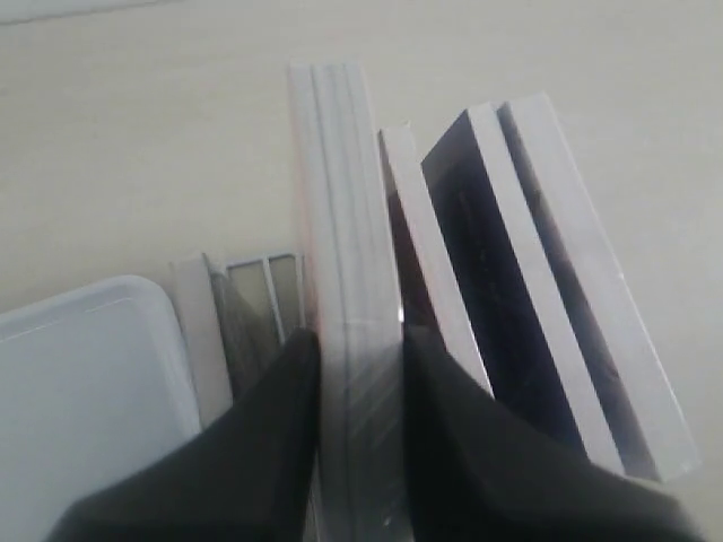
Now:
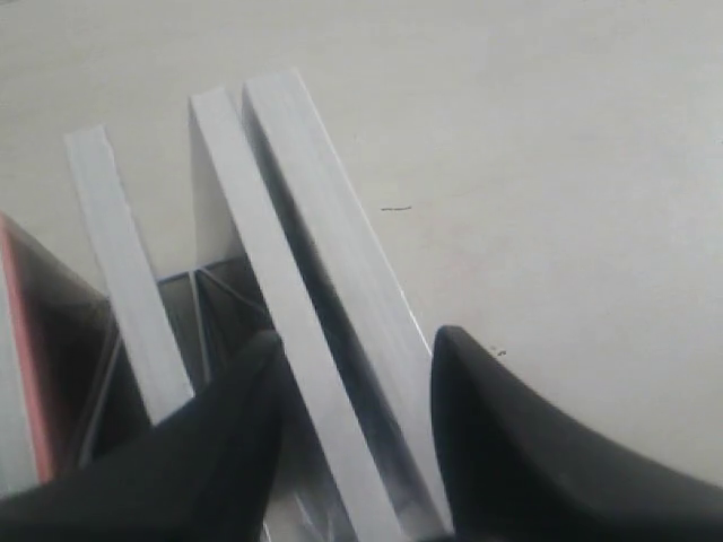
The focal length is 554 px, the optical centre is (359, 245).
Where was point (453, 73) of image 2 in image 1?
[594, 89]
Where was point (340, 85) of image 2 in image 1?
[490, 90]
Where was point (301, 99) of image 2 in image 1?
[547, 117]
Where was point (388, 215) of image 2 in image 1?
hidden
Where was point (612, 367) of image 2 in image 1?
[715, 375]
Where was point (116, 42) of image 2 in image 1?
[303, 35]
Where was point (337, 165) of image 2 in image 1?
[573, 171]
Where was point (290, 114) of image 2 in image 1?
[540, 127]
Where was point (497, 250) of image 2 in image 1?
[619, 255]
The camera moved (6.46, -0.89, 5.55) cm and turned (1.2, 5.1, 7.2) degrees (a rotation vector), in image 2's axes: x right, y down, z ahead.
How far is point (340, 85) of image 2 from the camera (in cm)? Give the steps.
Same point in image 1: (490, 90)
Lens distortion: small
Without the rotation = (490, 90) rotated by (-1.2, -5.1, -7.2) degrees = (419, 93)
Parallax in x = 419 − 340 = 79 px
Pixels from centre = 419 − 359 = 60 px
Depth = (focal length × move right − pixels from centre × move ahead) / parallax = (554 × 6.46 − 60 × 5.55) / 79 = (3578.84 − 333) / 79 = 3245.84 / 79 = 41.1 cm
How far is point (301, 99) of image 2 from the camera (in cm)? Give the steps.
Same point in image 1: (547, 117)
Lens distortion: small
Without the rotation = (547, 117) rotated by (-1.2, -5.1, -7.2) degrees = (477, 113)
Parallax in x = 477 − 301 = 176 px
Pixels from centre = 477 − 359 = 118 px
Depth = (focal length × move right − pixels from centre × move ahead) / parallax = (554 × 6.46 − 118 × 5.55) / 176 = (3578.84 − 654.9) / 176 = 2923.94 / 176 = 16.6 cm
